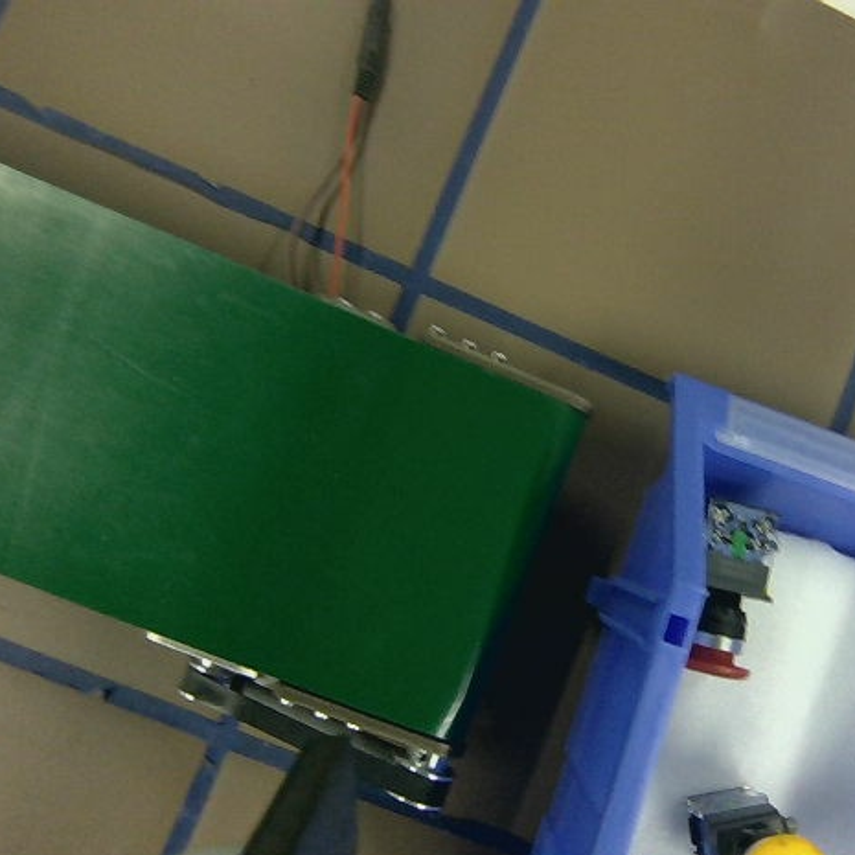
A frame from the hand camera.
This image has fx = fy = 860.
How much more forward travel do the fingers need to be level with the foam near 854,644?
9.5 inches

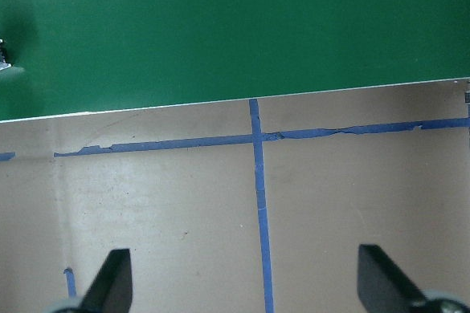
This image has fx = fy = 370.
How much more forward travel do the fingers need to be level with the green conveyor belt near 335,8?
8.2 inches

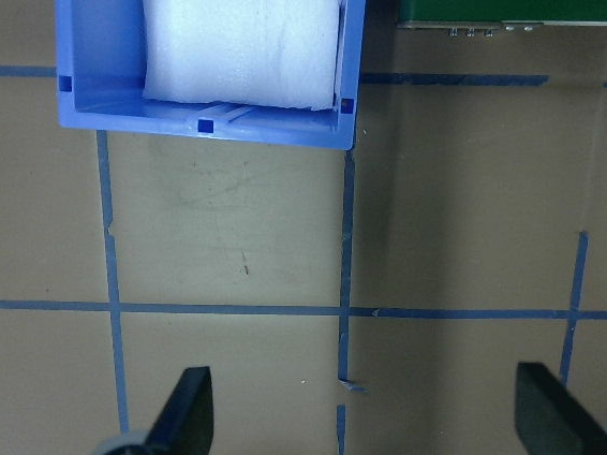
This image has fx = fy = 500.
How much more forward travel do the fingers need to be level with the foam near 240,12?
11.1 inches

